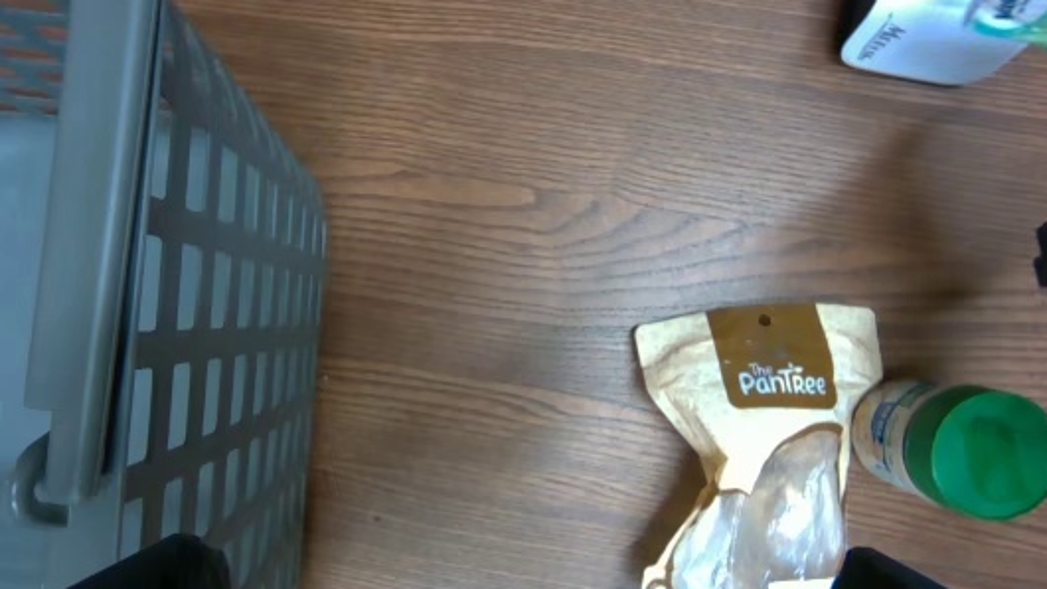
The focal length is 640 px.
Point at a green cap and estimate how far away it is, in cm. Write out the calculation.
Location: (984, 441)
Endpoints: (968, 513), (998, 392)
Span in the image = sqrt((998 - 968)**2 + (513 - 392)**2) = 125 px
Actual span ~ 6.3 cm
Depth = focal length * actual span / span in the image = 640 * 6.3 / 125 = 32.3 cm
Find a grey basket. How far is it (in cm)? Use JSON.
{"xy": [111, 234], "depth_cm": 12.7}
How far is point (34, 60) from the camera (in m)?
0.344
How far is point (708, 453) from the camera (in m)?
0.363
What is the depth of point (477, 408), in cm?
40.8
